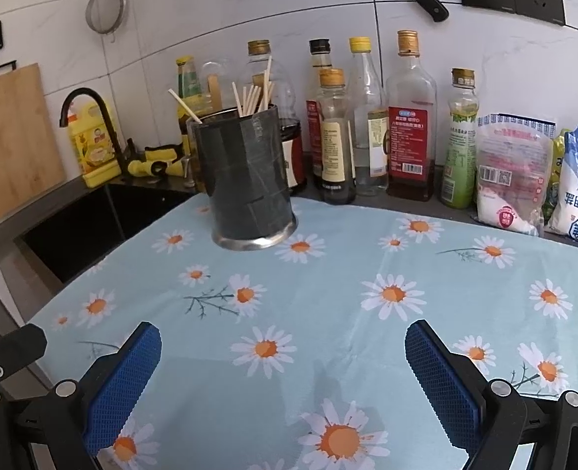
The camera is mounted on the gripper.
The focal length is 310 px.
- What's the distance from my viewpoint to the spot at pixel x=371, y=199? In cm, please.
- 46 cm
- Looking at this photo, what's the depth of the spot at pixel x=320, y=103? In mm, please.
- 409 mm
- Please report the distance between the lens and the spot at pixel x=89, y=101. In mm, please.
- 678 mm
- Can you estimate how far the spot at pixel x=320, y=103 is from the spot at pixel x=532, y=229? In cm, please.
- 35 cm
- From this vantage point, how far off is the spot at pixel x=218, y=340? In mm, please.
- 261 mm
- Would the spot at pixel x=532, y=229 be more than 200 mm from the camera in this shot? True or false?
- true
